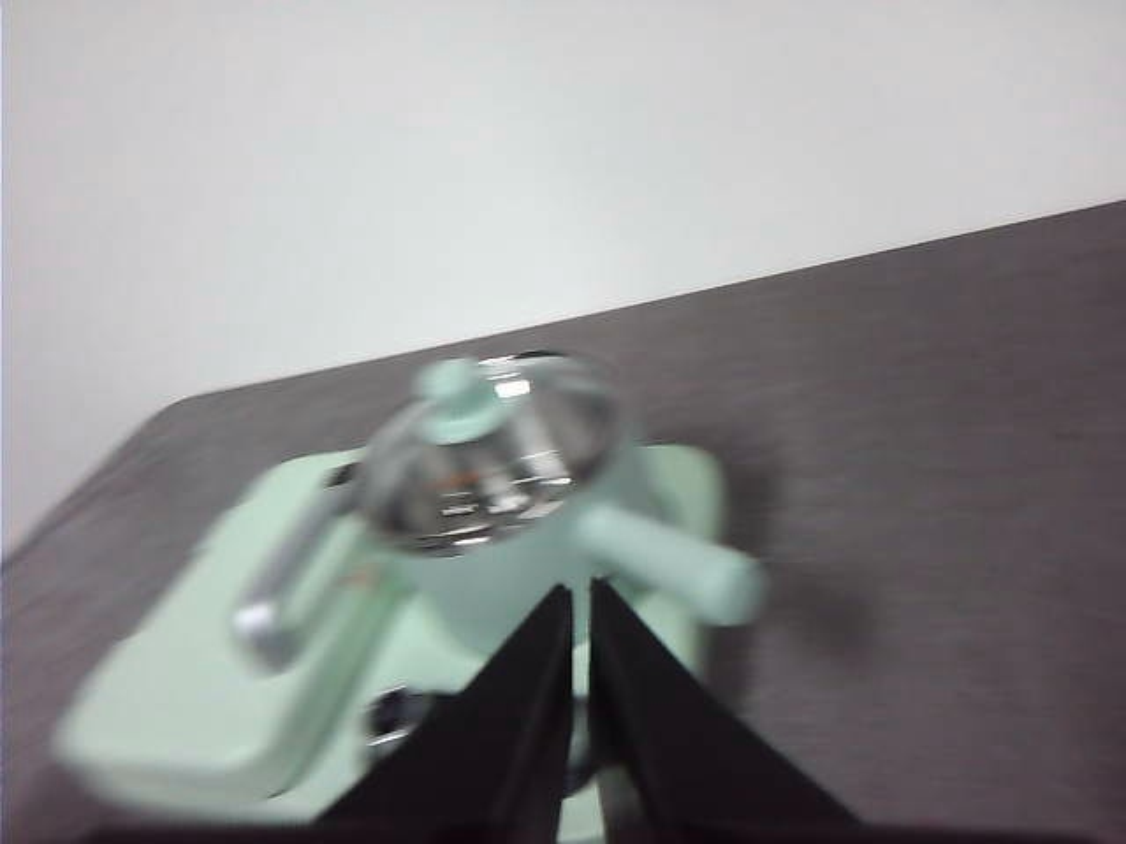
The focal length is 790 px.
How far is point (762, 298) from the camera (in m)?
0.735
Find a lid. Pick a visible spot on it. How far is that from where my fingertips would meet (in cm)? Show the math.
Where the fingertips would meet: pixel (583, 609), depth: about 12.3 cm
Lid: pixel (498, 438), depth: about 40.9 cm
Forward = object depth - fingertip depth = 40.9 - 12.3 = 28.6 cm
Right of the fingertips: about -4.2 cm
Down from the fingertips: about -2.0 cm
Straight-line distance = sqrt(forward^2 + right^2 + down^2) = sqrt(28.6^2 + (-4.2)^2 + (-2.0)^2) = 29.0 cm
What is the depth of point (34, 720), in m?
0.607
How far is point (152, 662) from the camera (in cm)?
45.9
